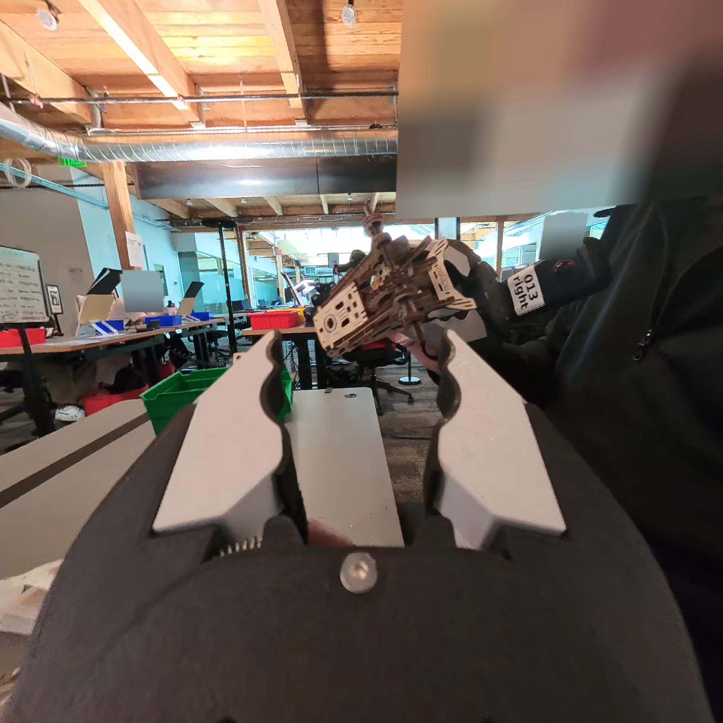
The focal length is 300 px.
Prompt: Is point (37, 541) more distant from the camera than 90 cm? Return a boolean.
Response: False

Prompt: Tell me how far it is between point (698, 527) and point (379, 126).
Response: Around 463.0 cm.

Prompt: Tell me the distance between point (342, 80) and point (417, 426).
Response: Around 402.1 cm.

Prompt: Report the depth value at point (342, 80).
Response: Around 354.0 cm.

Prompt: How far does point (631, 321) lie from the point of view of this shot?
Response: Around 26.4 cm.

